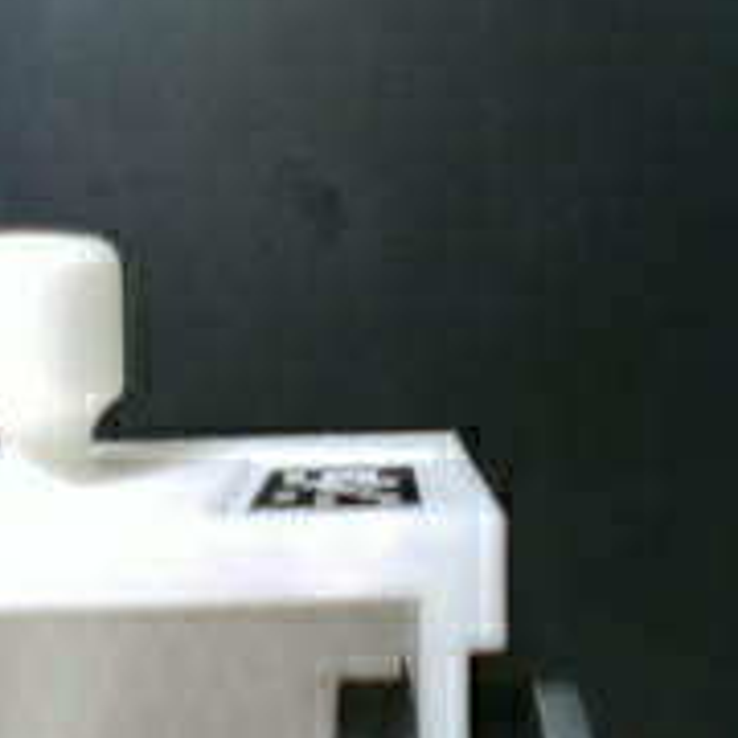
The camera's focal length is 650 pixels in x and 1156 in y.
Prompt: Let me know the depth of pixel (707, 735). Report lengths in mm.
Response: about 127 millimeters

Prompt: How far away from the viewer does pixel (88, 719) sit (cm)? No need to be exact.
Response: about 12 centimeters

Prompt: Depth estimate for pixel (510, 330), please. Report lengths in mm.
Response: about 130 millimeters

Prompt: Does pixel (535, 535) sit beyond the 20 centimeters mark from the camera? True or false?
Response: false

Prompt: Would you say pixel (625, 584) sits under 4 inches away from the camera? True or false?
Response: false

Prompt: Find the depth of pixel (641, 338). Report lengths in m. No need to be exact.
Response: about 0.13 meters

